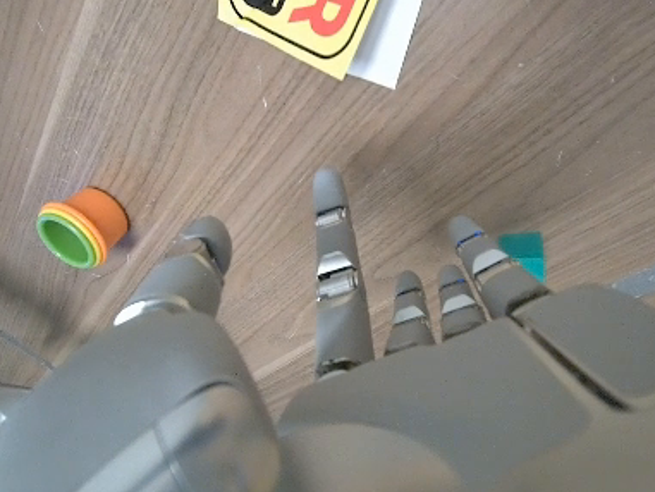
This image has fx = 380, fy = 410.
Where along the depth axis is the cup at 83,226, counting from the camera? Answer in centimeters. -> approximately 31.5 centimeters
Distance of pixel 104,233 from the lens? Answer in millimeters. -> approximately 331 millimeters
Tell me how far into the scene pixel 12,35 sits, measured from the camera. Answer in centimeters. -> approximately 28.7 centimeters
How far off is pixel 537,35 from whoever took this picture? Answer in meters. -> approximately 0.186 meters
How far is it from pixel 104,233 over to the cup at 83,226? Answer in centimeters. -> approximately 1.8 centimeters
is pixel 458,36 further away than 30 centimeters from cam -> no
